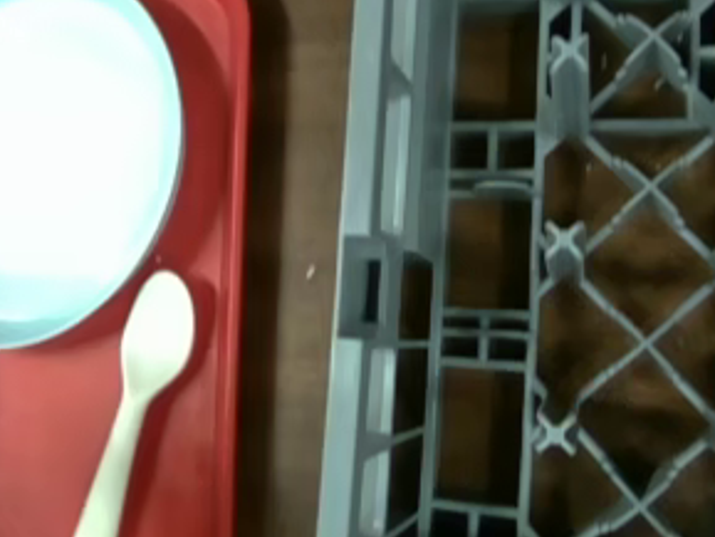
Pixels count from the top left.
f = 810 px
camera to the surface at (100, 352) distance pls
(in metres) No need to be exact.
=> 0.36m
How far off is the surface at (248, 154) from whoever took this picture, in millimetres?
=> 351mm
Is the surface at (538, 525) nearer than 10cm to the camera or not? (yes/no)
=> no
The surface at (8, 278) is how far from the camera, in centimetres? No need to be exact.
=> 38cm
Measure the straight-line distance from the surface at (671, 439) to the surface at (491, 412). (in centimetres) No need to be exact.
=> 6cm
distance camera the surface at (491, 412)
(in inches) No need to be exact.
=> 12in
